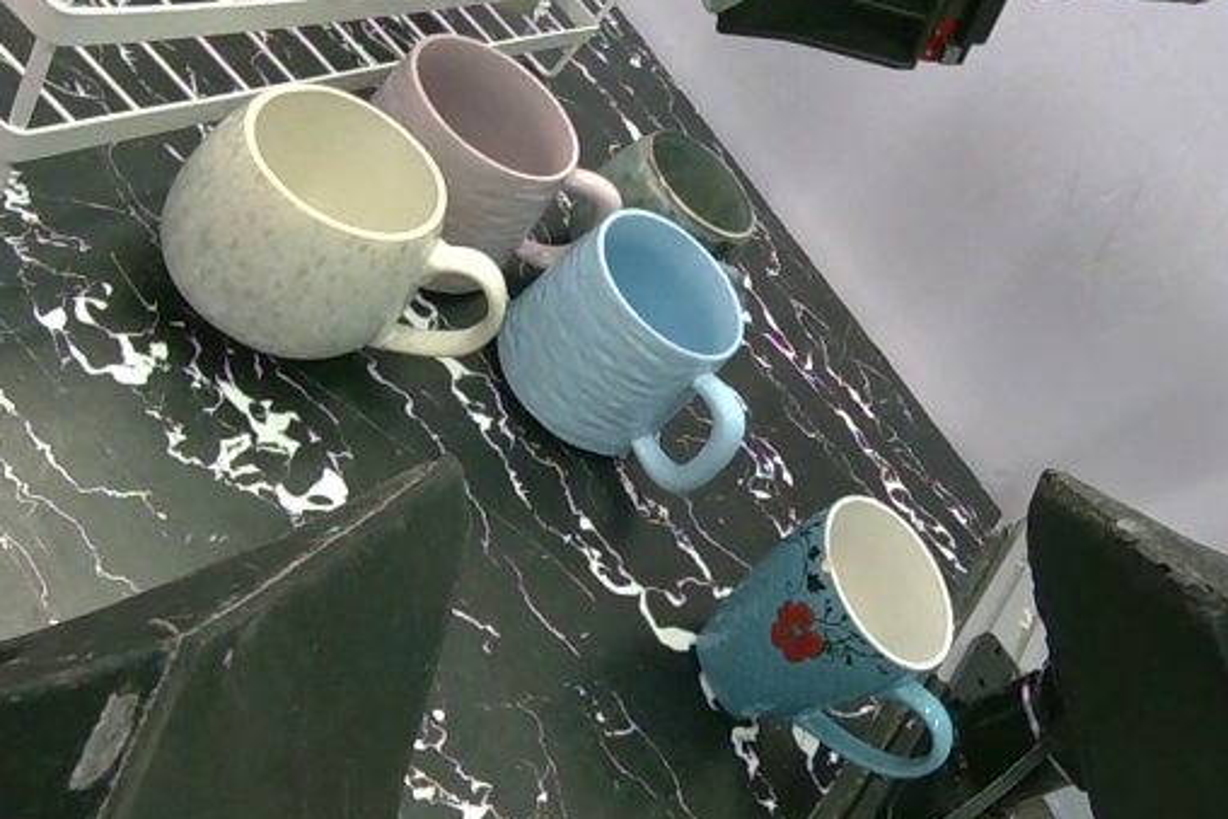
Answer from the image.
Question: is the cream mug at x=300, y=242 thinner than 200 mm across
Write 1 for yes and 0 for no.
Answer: 1

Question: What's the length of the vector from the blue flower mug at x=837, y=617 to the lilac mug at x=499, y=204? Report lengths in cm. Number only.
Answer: 23.7

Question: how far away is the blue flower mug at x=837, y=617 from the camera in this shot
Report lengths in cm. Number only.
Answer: 38.4

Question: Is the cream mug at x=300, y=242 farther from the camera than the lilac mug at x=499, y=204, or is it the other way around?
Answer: lilac mug

